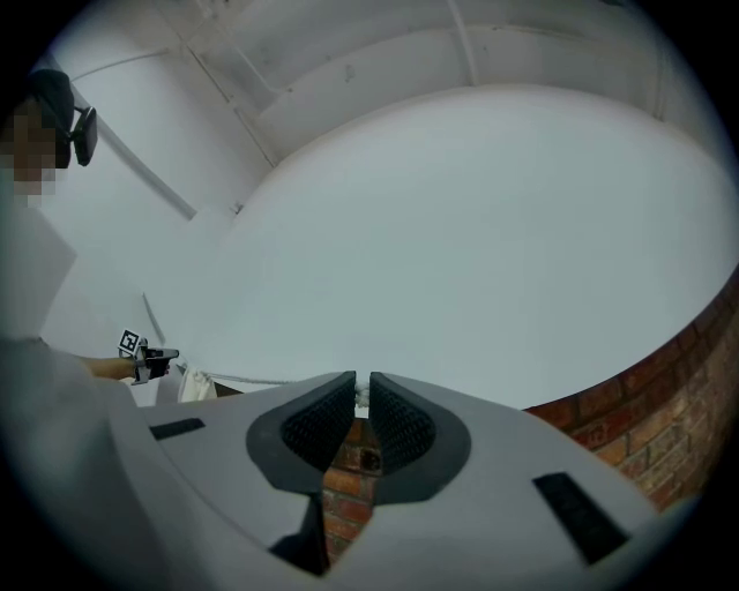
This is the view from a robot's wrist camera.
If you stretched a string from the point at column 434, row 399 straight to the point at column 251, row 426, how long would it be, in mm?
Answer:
It comes to 78 millimeters.
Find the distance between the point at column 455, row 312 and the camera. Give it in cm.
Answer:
Roughly 18.7 centimeters from the viewpoint.
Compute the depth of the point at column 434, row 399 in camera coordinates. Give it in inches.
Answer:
Around 2.8 inches.
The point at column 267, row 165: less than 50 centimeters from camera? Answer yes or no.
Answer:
no
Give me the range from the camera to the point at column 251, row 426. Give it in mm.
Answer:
The point at column 251, row 426 sits about 47 millimeters away.
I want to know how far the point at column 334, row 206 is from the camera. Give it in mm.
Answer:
Maybe 415 millimeters.
